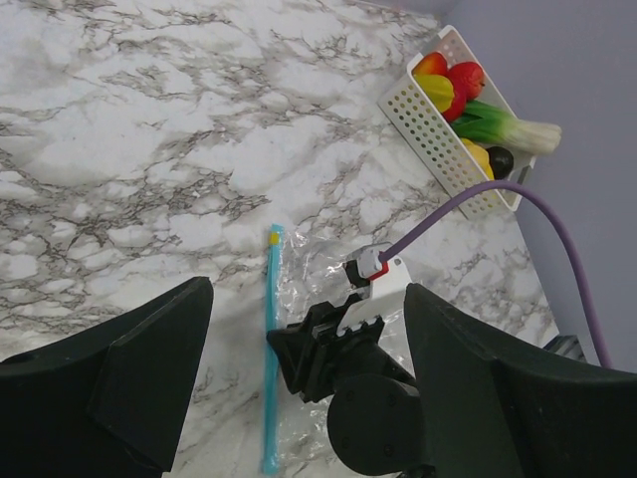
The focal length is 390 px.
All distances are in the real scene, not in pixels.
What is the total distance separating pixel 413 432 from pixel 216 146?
371 millimetres

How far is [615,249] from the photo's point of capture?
28.03 inches

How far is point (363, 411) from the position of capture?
0.24 meters

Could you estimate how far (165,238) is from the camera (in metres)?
0.40

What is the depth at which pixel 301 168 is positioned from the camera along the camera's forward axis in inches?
20.55

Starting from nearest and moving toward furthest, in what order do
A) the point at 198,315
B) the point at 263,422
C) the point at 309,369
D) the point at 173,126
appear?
1. the point at 198,315
2. the point at 309,369
3. the point at 263,422
4. the point at 173,126

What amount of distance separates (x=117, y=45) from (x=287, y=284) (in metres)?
0.33

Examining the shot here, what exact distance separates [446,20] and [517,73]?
208 millimetres

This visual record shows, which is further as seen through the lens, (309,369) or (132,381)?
(309,369)

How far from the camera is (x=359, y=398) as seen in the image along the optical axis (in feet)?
0.80

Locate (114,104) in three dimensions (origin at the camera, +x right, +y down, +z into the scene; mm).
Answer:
(-217, -147, 406)

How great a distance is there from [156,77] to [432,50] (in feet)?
1.60

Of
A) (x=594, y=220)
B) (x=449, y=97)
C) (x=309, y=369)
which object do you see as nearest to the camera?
(x=309, y=369)

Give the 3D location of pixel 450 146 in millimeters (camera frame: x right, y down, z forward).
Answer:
(206, -154, 619)

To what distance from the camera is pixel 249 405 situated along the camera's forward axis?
40.5 cm

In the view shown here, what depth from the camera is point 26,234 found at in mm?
335

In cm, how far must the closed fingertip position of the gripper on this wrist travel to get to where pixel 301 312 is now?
32.5

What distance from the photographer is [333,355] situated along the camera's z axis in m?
0.33

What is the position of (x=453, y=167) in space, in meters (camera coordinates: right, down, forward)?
(0.219, -0.126, 0.643)

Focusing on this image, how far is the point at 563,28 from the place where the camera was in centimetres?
69.7

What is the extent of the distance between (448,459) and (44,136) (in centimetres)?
42.4

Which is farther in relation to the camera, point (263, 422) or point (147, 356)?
point (263, 422)

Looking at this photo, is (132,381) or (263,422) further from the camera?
(263,422)

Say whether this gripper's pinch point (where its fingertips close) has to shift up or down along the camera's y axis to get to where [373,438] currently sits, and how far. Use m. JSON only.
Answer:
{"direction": "down", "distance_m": 0.097}

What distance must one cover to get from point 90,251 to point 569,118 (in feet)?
2.64

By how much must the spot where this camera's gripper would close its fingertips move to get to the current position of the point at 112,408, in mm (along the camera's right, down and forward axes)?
(-37, 15, -69)

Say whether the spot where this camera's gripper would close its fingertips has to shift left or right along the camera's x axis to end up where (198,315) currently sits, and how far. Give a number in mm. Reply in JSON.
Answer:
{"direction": "left", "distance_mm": 36}
